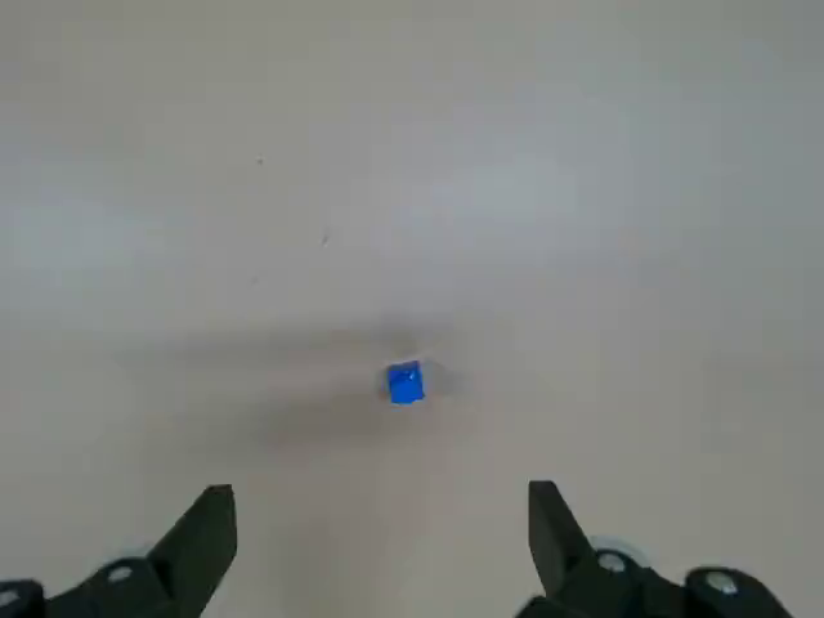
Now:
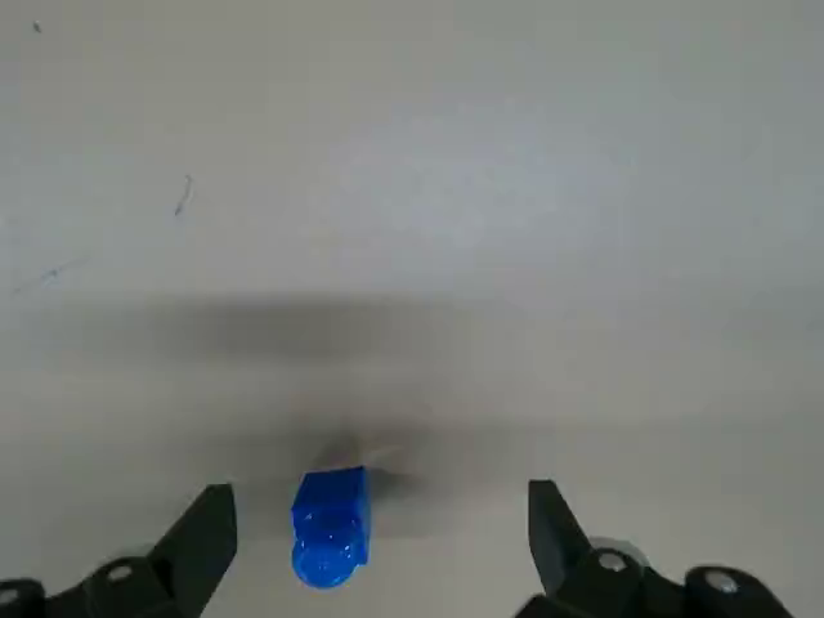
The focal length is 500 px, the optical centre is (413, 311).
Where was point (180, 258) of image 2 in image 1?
[324, 268]
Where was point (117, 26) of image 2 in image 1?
[293, 163]
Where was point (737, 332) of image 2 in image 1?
[599, 290]
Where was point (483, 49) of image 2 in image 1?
[462, 161]
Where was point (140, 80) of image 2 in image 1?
[303, 186]
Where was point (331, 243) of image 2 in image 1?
[394, 257]
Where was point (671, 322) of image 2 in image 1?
[564, 287]
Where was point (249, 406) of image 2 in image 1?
[358, 338]
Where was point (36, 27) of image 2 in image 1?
[258, 167]
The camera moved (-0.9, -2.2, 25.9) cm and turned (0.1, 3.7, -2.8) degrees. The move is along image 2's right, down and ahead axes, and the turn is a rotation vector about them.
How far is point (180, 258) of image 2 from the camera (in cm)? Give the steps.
In image 1: (324, 268)
Lens distortion: small
With the camera's turn undone = (324, 268) rotated by (-0.1, -3.7, 2.8) degrees = (293, 263)
Disparity in x = 293 - 180 = 113 px
Pixels from centre = 293 - 413 = -120 px
Depth = (focal length × move right - pixels from centre × move ahead) / disparity = (500 × (-0.9) - (-120) × 25.9) / 113 = (-450 - (-3108)) / 113 = 2658 / 113 = 23.5 cm
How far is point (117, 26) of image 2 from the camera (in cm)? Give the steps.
In image 1: (293, 163)
Lens distortion: small
With the camera's turn undone = (293, 163) rotated by (-0.1, -3.7, 2.8) degrees = (266, 155)
Disparity in x = 266 - 117 = 149 px
Pixels from centre = 266 - 413 = -147 px
Depth = (focal length × move right - pixels from centre × move ahead) / disparity = (500 × (-0.9) - (-147) × 25.9) / 149 = (-450 - (-3807.3)) / 149 = 3357.3 / 149 = 22.5 cm
